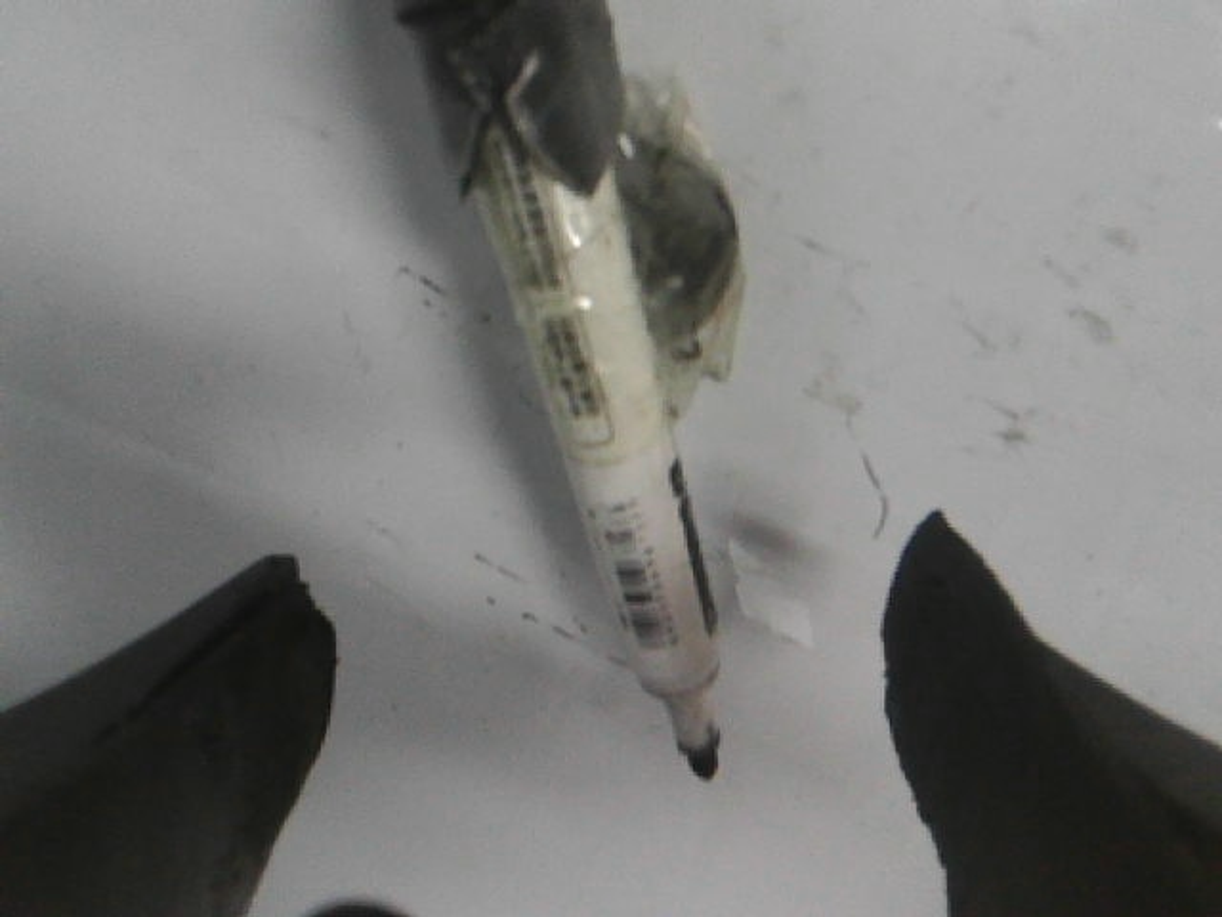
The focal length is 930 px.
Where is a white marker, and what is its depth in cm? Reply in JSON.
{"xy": [562, 239], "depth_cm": 10.5}
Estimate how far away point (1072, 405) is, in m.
0.129
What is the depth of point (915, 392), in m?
0.132
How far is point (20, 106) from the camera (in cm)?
13.4
